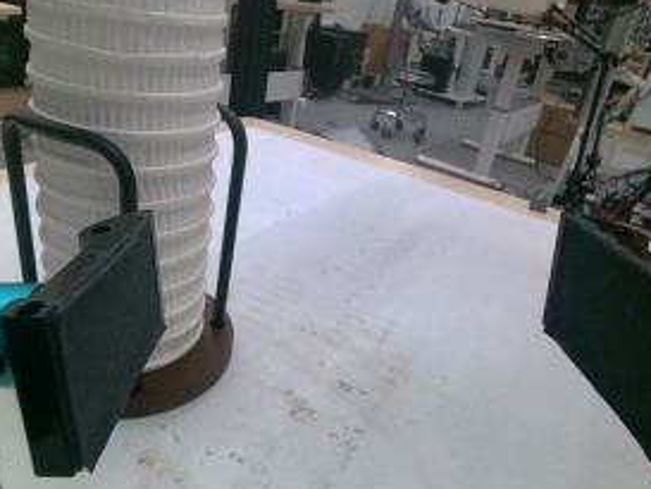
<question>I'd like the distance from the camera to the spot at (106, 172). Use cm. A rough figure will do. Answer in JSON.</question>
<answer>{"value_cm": 20}</answer>
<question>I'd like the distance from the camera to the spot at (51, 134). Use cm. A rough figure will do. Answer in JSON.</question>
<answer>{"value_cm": 19}</answer>
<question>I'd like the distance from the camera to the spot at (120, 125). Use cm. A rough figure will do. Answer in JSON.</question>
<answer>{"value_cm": 19}</answer>
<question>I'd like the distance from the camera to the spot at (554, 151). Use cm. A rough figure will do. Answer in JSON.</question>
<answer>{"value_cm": 323}</answer>
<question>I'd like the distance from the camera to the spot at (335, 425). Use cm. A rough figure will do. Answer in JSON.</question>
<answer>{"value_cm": 25}</answer>
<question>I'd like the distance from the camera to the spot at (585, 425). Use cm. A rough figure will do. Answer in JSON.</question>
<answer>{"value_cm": 29}</answer>
